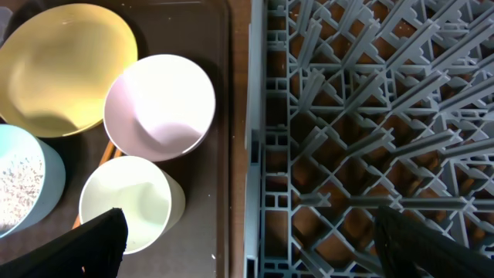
Forward distance along the approach axis, fingertips to the rice? [meters] Return JSON.
Answer:
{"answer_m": 0.167}
Forward distance along the approach axis, fingertips to the yellow plate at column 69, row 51? [meters] Return JSON.
Answer:
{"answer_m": 0.275}
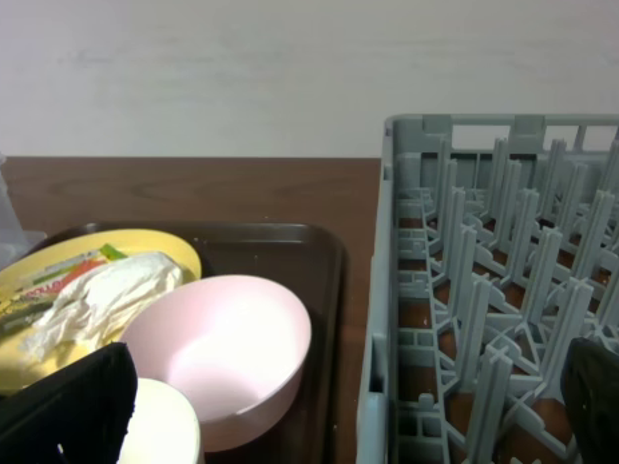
Forward distance along the approach axis, fingertips to the yellow plate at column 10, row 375? [meters] Return JSON.
Answer:
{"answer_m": 0.149}
Forward distance along the approach axis, fingertips to the round pale pink-white bowl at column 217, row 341? [meters] Return JSON.
Answer:
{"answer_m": 0.166}
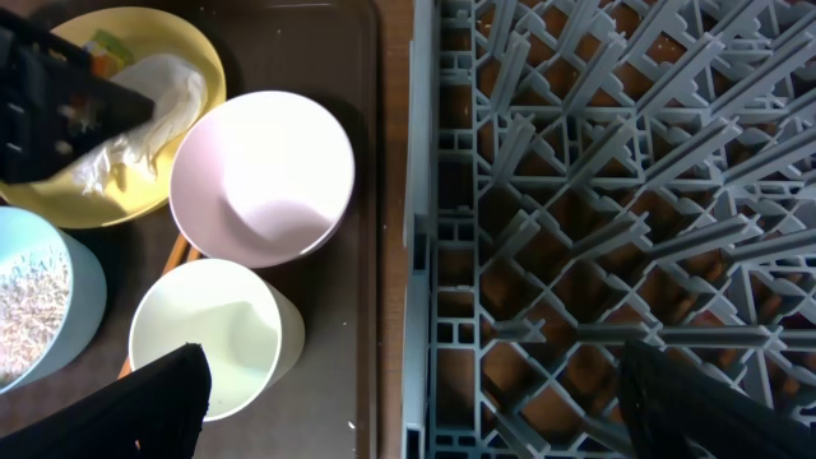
Forward distance along the approach axis, fingertips to the rice? [meters] Return JSON.
Answer:
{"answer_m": 0.167}
Forward distance along the approach axis, fingertips to the yellow plate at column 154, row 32? [meters] Return JSON.
Answer:
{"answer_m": 0.293}
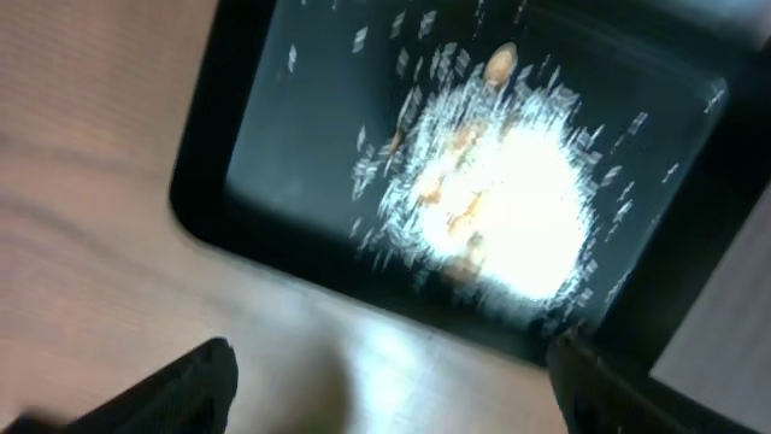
Forward distance along the approach axis, fingertips to the black tray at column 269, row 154? [meters] Return JSON.
Answer:
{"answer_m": 0.152}
